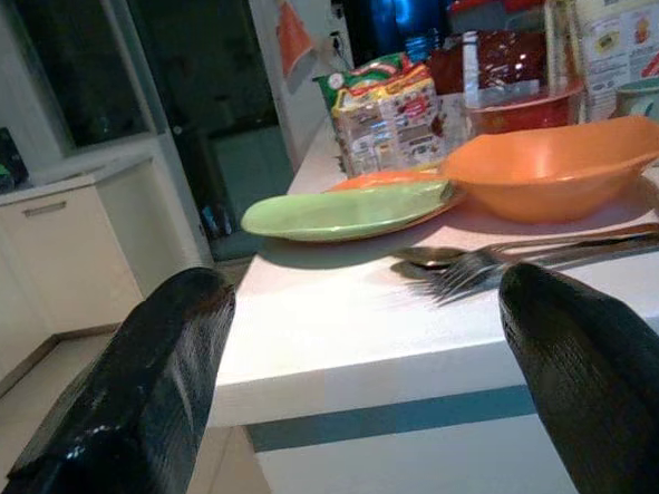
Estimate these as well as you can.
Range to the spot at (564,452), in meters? 0.080 m
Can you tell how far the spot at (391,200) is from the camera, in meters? 0.529 m
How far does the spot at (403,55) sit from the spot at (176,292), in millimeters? 709 mm
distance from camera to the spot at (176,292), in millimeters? 83 mm
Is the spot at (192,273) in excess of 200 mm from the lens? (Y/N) N
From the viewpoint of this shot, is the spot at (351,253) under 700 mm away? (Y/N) Y
